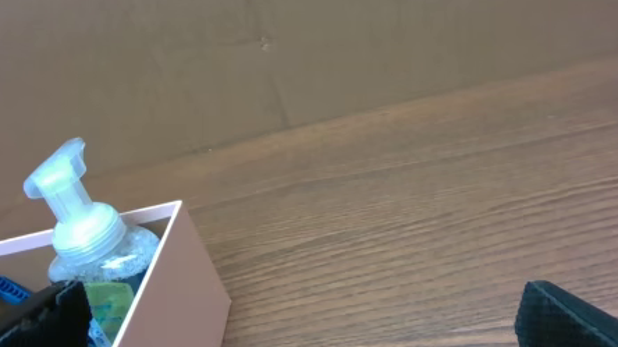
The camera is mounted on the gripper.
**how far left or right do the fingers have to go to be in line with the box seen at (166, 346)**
For the box seen at (166, 346): 7.7 centimeters left.

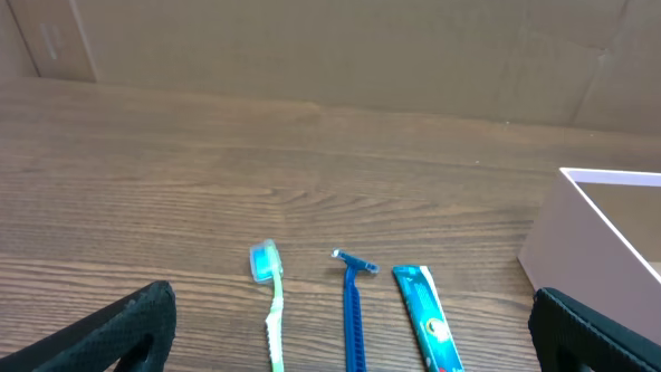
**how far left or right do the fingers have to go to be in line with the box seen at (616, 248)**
For the box seen at (616, 248): 17.1 centimeters right.

